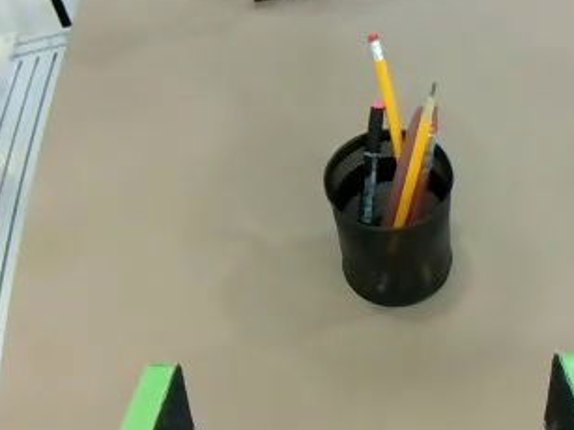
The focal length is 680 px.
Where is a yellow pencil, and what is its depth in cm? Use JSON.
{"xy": [397, 137], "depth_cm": 44.2}
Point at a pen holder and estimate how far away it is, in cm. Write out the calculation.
Location: (397, 268)
Edges: (388, 133), (388, 305)
Size in the image = 305 − 133 = 172 px
Physical size ≈ 12.0 cm
Depth = focal length × physical size / size in the image = 680 × 12.0 / 172 = 47.4 cm
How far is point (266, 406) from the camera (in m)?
0.443
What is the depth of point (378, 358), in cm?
45.7
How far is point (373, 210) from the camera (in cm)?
47.1
